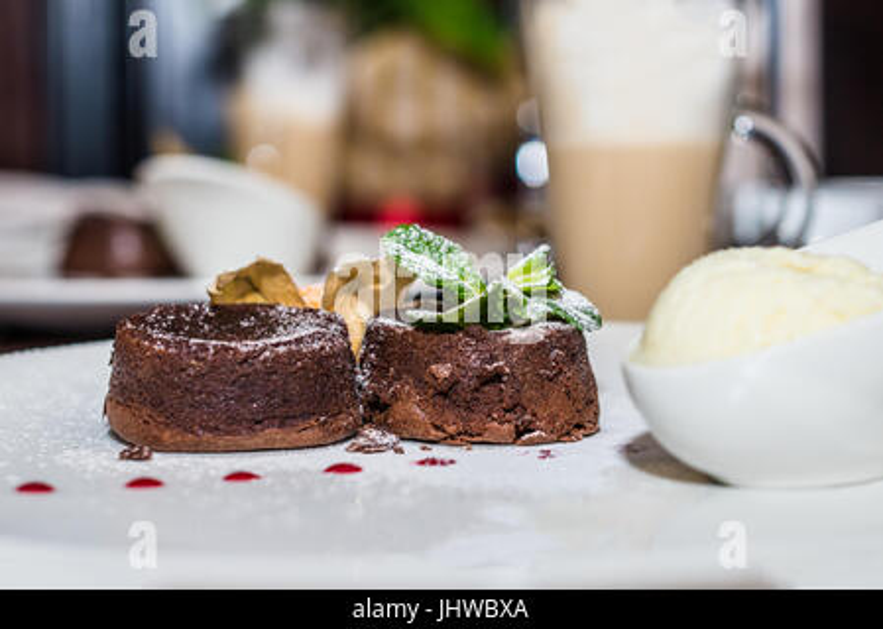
the chocolate lava cake @ column 233, row 378 camera range (centimeters):
44.0
object length the mint sprig @ column 480, row 297 (centimeters):
6.3
real length of the chocolate lava cake @ column 233, row 378 (centimeters):
6.6
the mint leaf @ column 433, row 260 camera depth (centimeters):
44.9
